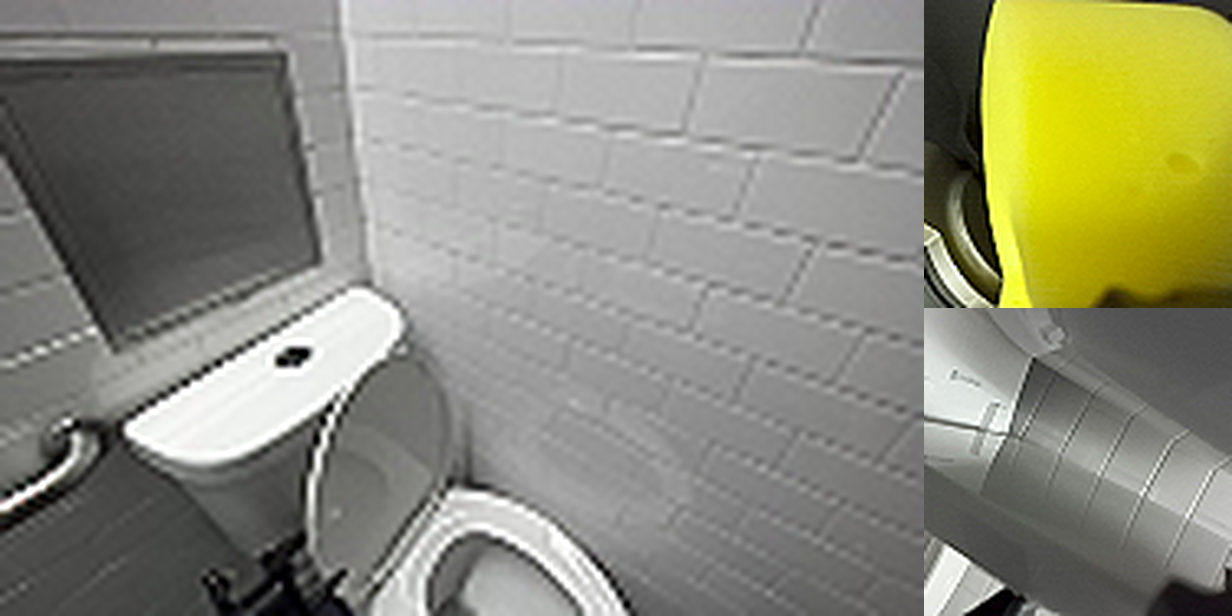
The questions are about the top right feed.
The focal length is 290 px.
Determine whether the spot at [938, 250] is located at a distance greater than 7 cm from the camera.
yes
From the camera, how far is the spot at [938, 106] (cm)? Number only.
28.8
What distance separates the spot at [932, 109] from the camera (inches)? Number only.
11.5
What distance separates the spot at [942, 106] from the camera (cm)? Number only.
28.6
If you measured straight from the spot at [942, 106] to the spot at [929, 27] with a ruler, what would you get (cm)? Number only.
7.8
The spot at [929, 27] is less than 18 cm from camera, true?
no
